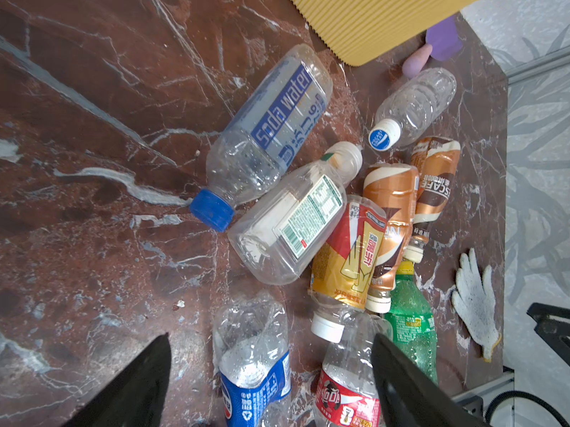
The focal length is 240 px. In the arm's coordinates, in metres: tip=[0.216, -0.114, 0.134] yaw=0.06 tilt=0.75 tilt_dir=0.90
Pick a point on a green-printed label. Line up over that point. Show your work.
Green-printed label: at (410, 326)
Going straight down, the gripper lands at: (187, 287)
Offset right in the picture ≈ 0.252 m
Offset up in the picture ≈ -0.067 m
Picture right, in the arm's axes = (cos(yaw), sin(yaw)) = (cos(0.06), sin(0.06)) = (0.998, 0.060)
Picture up, in the arm's axes = (-sin(yaw), cos(yaw)) = (-0.060, 0.998)
Move = offset right × picture right + offset up × picture up = 0.252 × (0.998, 0.060) + (-0.067) × (-0.060, 0.998) = (0.256, -0.052) m
New position = tip + move = (0.216, -0.114) + (0.256, -0.052) = (0.472, -0.166) m
Distance to move = √(0.256² + (-0.052)²) = 0.261 m
Already lined up (within 0.02 m)? 0.261 ≥ 0.02, so no
